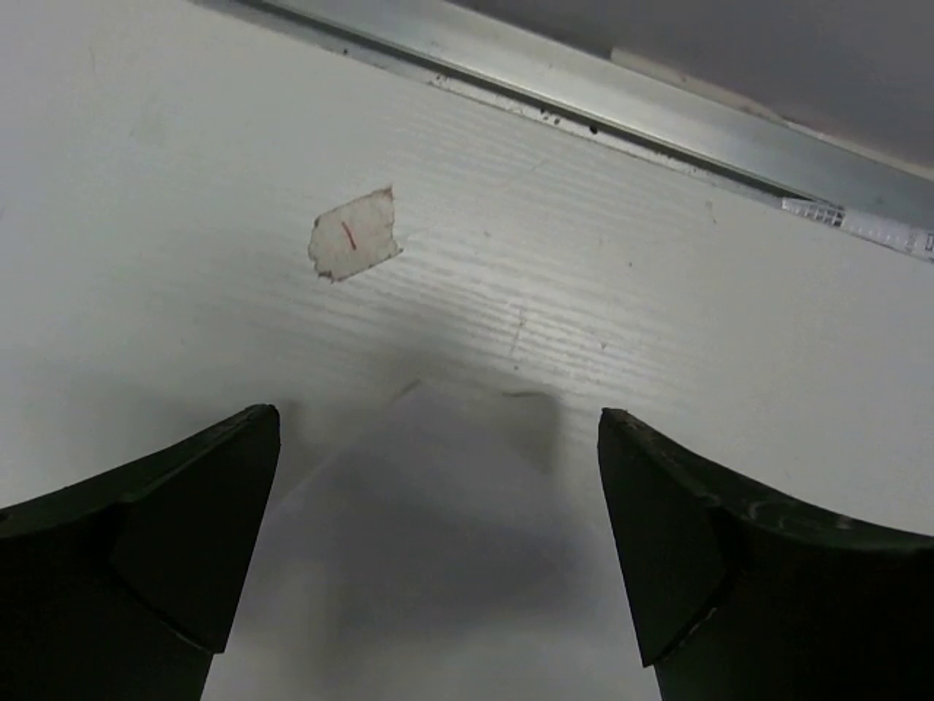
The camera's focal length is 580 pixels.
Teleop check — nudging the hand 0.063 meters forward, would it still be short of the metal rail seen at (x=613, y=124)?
yes
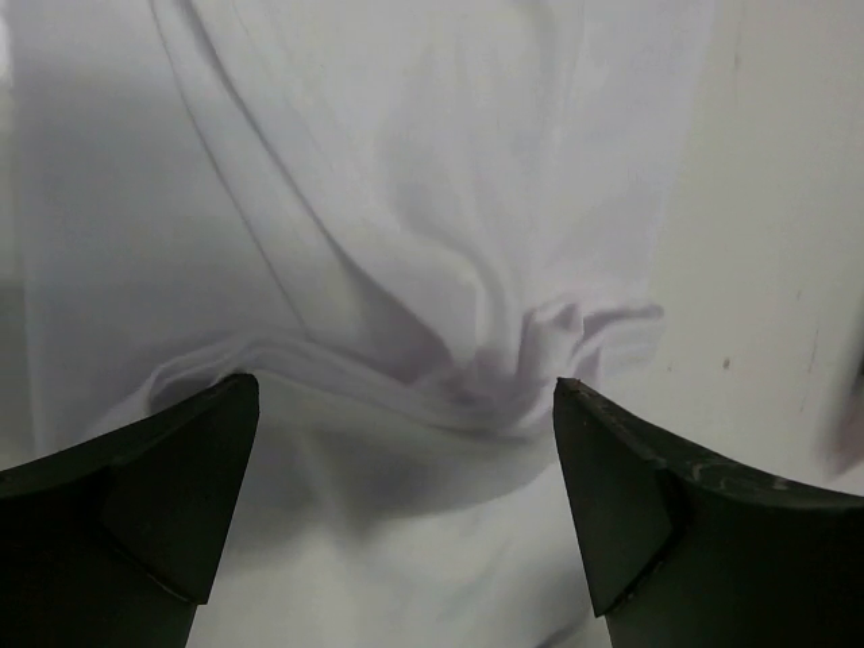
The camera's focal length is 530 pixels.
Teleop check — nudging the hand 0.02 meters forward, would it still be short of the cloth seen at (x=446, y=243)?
yes
